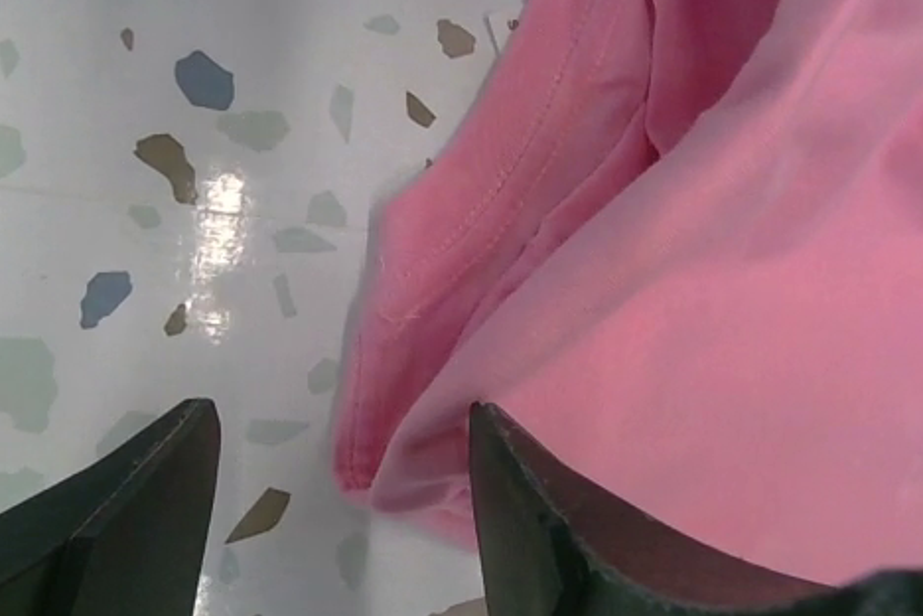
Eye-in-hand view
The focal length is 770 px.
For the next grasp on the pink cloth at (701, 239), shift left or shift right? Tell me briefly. For the pink cloth, it's right.
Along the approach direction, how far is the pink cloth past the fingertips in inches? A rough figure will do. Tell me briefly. The pink cloth is 1 inch ahead.
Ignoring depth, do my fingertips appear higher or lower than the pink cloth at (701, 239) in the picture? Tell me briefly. In the picture, the fingertips appear lower than the pink cloth at (701, 239).
